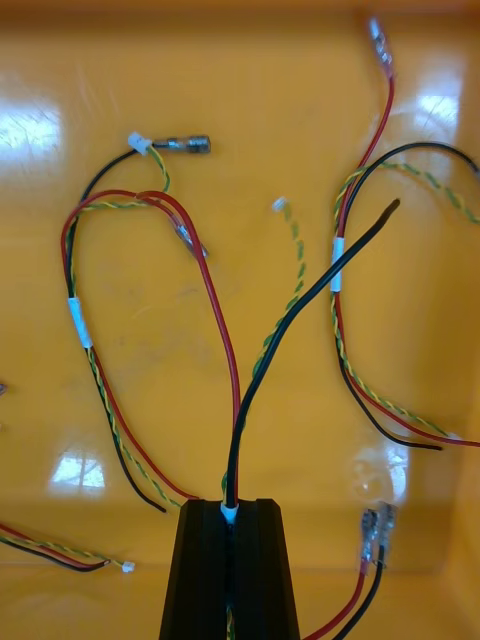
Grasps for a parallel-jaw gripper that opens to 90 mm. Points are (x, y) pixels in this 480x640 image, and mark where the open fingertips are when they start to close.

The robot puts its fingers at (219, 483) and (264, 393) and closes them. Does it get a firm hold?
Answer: Yes

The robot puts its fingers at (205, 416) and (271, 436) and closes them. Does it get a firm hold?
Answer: Yes

